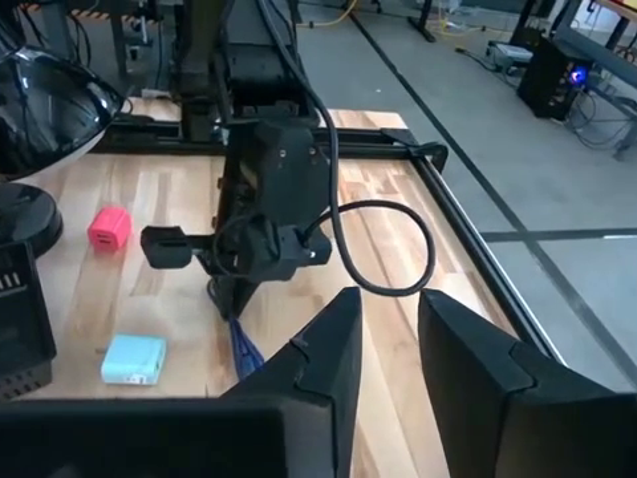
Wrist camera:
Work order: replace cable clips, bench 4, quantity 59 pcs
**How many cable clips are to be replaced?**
59 pcs

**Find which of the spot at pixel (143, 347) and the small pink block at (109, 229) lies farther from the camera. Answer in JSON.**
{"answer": "small pink block at (109, 229)"}

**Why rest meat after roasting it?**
Resting lets the juices settle back through the meat, so less runs out when it is carved.

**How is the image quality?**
The image is somewhat soft and low in resolution, but the main objects are easy to make out.

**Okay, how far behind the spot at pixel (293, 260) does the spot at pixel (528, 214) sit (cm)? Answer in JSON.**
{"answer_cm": 183}

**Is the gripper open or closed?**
The gripper is open, with a gap between its two black fingers.

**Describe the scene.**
A wrist-mounted view shows two black gripper fingers above a light wooden tabletop. Another black robot arm with a looping cable reaches down to the table, where a pink block-like item and a light blue one sit to the left. Behind the table is a grey floor with dark lines and some equipment.

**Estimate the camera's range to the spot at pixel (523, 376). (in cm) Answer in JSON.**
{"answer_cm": 6}

